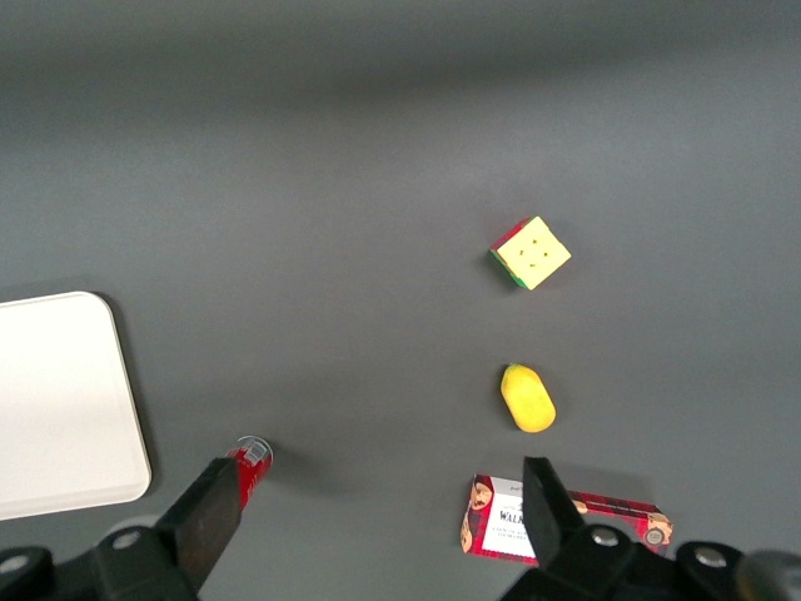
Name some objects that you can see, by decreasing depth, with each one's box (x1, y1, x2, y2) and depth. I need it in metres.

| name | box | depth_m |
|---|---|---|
| white tray | [0, 292, 150, 520] | 0.596 |
| red cookie box | [461, 475, 672, 566] | 0.568 |
| yellow lemon | [501, 364, 556, 433] | 0.535 |

